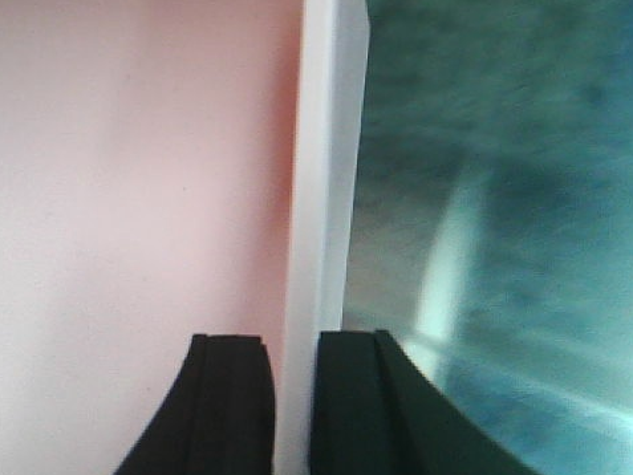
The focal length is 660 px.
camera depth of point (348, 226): 11.2 inches
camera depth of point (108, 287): 7.5 inches
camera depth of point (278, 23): 7.4 inches
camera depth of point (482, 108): 11.3 inches
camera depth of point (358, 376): 3.9 inches
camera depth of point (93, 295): 7.5 inches
